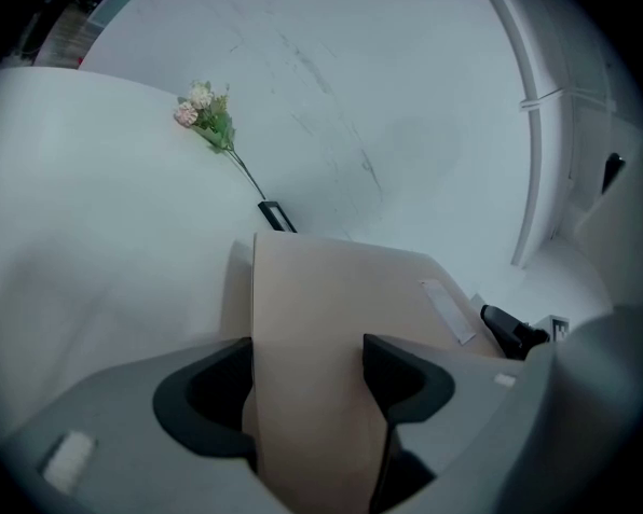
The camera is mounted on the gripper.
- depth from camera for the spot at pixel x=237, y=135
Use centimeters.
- Estimated at 31.6 cm.
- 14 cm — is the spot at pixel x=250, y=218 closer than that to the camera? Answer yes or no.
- No
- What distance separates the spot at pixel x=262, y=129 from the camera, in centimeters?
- Roughly 32.3 cm.
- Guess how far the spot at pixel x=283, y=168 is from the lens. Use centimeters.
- 38.6 cm.
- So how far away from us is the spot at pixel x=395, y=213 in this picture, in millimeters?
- 522 mm, roughly.
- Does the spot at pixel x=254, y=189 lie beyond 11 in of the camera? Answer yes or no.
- Yes
